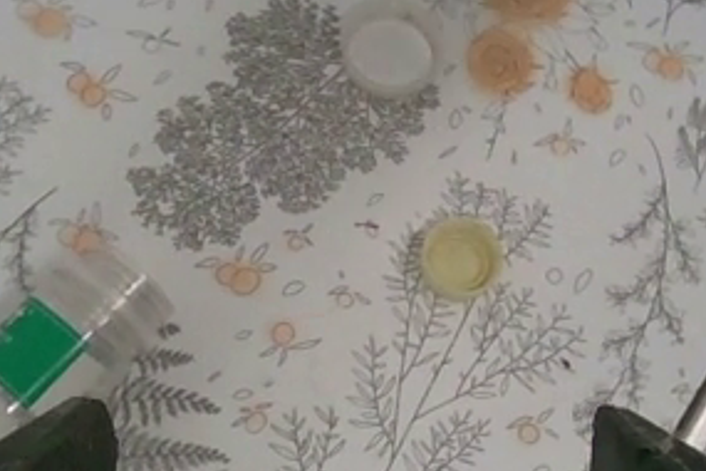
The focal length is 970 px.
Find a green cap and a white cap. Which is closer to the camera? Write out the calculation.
Green cap: at (30, 353), depth: about 29.3 cm
White cap: at (387, 50), depth: about 39.3 cm
Depths: 29.3 < 39.3
Closer: green cap
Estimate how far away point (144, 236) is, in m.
0.36
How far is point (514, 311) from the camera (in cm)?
36.9
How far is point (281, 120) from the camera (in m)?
0.38
